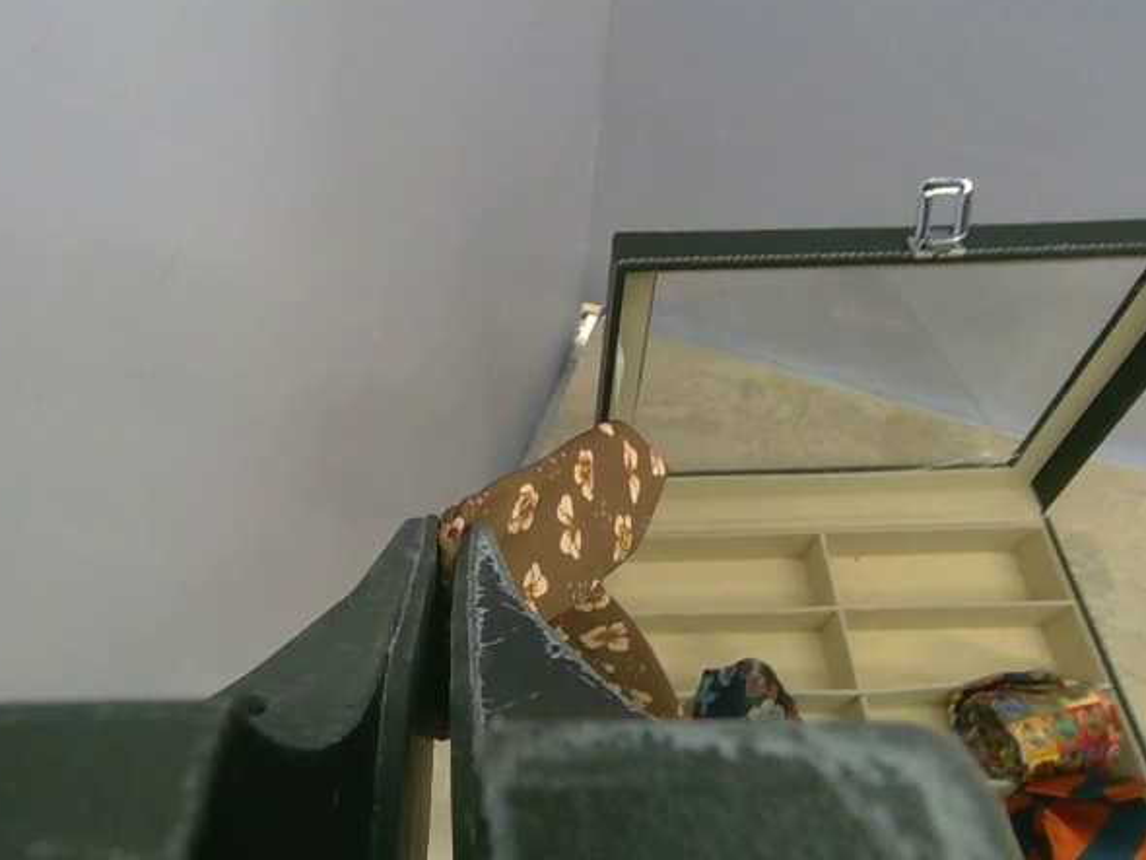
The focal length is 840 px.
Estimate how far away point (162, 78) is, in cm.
21.5
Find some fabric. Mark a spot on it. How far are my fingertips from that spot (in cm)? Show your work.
Where the fingertips would meet: pixel (451, 536), depth ≈ 14.8 cm
Fabric: pixel (1034, 719), depth ≈ 50.3 cm
Ahead = object depth − fingertip depth = 50.3 − 14.8 = 35.5 cm
Right of the fingertips ≈ 33.6 cm
Down from the fingertips ≈ 17.1 cm
Distance = √(ahead² + right² + down²) = √(35.5² + 33.6² + 17.1²) = 51.8 cm
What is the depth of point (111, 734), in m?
0.033
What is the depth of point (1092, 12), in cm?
47.2
